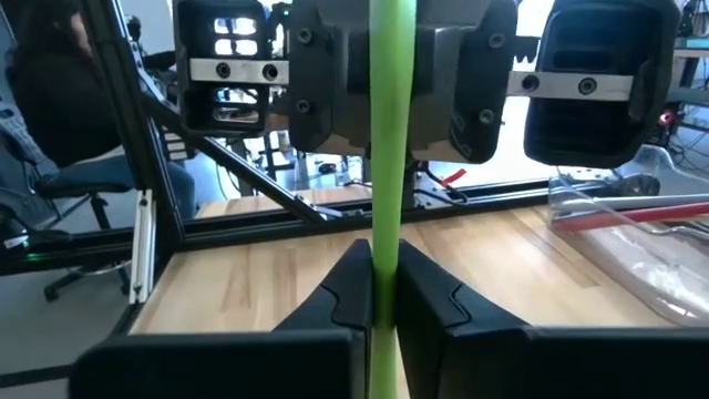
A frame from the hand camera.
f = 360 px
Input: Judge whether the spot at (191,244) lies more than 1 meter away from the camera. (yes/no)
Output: no
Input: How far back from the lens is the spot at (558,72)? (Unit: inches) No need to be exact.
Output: Somewhere near 5 inches.
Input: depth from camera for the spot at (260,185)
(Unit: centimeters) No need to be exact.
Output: Somewhere near 53 centimeters.
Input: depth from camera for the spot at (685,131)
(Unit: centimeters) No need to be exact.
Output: I'd estimate 297 centimeters.
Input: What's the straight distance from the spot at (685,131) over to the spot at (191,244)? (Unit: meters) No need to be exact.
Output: About 3.91 meters, straight-line.
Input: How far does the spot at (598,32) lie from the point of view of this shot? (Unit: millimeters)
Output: Close to 133 millimeters.
